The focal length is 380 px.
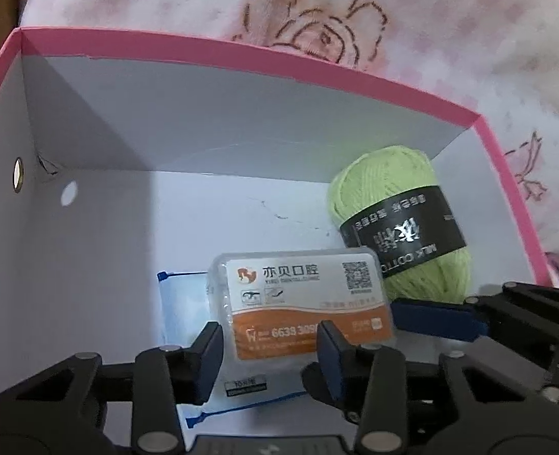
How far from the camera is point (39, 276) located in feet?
0.59

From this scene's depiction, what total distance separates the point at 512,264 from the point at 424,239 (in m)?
0.07

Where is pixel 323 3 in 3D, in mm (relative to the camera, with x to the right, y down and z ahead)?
(27, -131, 196)

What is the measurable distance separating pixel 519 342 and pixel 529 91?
0.694 feet

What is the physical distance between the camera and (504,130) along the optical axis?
0.26 metres

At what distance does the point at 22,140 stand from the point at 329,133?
177mm

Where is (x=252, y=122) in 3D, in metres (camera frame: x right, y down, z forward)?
(-0.015, -0.060, 0.211)

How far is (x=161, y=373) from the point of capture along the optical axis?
0.08 metres

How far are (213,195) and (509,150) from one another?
0.23 metres

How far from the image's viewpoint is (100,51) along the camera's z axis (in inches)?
5.67

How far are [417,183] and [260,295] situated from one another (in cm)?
12.1

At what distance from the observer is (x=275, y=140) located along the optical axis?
0.23 metres

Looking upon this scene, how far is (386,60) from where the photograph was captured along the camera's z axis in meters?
0.23

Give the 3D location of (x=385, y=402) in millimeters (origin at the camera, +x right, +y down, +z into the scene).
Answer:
(22, 36, 72)

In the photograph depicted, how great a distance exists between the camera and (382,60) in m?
0.23

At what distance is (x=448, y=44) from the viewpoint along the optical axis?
22.4 cm

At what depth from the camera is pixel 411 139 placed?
24.5 centimetres

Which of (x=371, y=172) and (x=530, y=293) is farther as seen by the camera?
(x=371, y=172)

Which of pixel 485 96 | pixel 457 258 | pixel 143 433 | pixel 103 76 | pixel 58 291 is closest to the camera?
pixel 143 433

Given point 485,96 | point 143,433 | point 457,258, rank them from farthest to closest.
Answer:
point 485,96 > point 457,258 > point 143,433

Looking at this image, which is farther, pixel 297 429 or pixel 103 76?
pixel 297 429

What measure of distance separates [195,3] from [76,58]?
77 millimetres

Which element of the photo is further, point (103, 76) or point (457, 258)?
point (457, 258)
